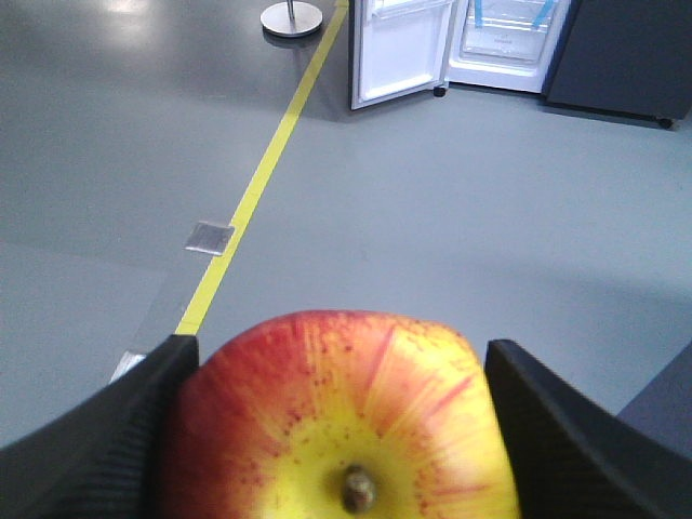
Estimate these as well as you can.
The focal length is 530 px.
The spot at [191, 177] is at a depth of 177.5 centimetres.
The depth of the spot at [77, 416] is 8.6 centimetres.
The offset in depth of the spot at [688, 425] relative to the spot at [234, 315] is -66.2 centimetres.
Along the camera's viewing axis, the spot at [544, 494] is 8.6 centimetres out.
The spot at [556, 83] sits 192.8 centimetres from the camera.
